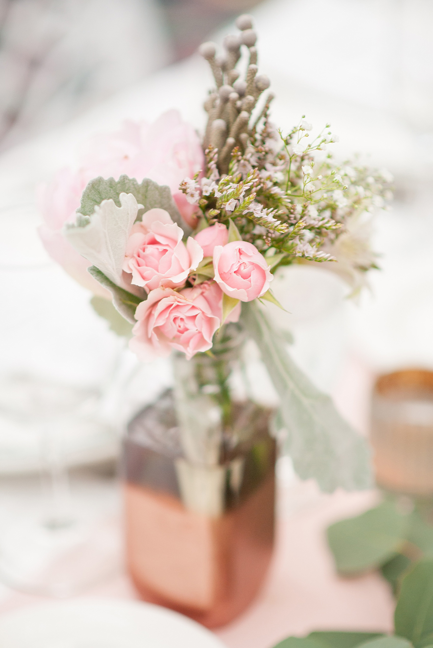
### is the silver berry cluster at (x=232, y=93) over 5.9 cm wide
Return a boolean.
false

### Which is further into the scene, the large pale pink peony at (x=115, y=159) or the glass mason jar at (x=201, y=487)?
glass mason jar

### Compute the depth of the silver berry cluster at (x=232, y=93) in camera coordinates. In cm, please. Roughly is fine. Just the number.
46

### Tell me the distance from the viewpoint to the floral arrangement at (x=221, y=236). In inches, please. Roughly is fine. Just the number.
18

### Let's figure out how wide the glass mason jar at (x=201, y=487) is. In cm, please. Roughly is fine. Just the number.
9

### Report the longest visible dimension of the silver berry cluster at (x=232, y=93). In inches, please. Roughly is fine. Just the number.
3

